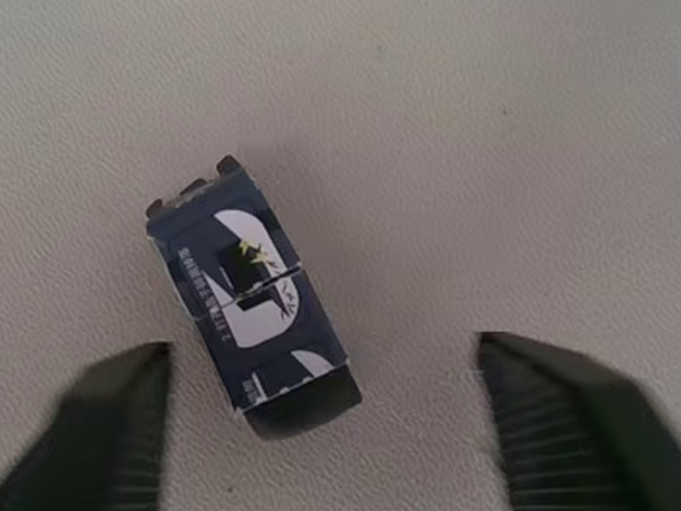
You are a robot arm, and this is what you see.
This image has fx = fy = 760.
I want to know how far pixel (x=269, y=294) is from the camera. Tell me briefly.
Answer: Roughly 3.8 inches from the viewpoint.
What's the distance from my viewpoint to pixel (x=35, y=297)? Tell me briefly.
Answer: Depth: 4.2 inches.
Which is the far one, pixel (x=469, y=62) or pixel (x=274, y=440)? Tell me briefly.
Answer: Farther: pixel (x=469, y=62)
Guess how far pixel (x=18, y=292) is from the lens. Tell me briefly.
Answer: Somewhere near 4.2 inches.
